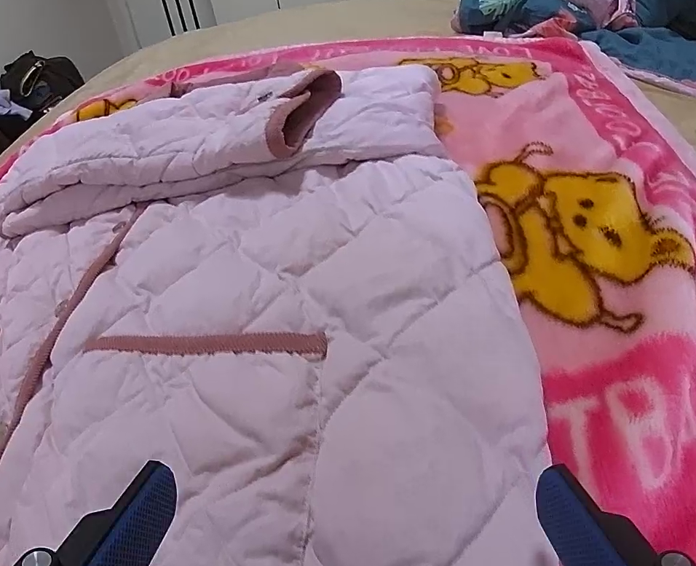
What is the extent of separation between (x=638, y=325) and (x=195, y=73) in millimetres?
863

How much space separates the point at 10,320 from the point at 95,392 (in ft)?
0.47

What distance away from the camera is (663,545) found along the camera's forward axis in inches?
4.75

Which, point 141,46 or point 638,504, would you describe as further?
point 141,46

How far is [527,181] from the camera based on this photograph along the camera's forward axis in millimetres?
335

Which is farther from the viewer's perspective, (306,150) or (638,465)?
(306,150)

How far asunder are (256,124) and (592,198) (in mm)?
261

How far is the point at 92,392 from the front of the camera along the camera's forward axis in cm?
19.7

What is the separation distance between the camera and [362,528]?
130 mm

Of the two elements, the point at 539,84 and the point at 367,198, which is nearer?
the point at 367,198

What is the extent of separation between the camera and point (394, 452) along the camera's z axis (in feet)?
0.49

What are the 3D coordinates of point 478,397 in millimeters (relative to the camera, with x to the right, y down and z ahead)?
(50, 43, 163)

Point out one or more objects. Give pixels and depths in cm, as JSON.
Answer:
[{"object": "blanket", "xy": [688, 376], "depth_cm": 16.7}, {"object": "jacket", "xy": [215, 303], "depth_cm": 23.7}]

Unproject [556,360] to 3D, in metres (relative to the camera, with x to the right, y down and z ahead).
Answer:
(0.104, 0.036, 0.203)

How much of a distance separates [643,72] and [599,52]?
8.8 cm

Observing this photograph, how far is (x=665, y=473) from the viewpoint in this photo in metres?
0.14

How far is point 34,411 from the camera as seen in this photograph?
0.650ft

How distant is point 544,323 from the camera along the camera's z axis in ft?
0.74
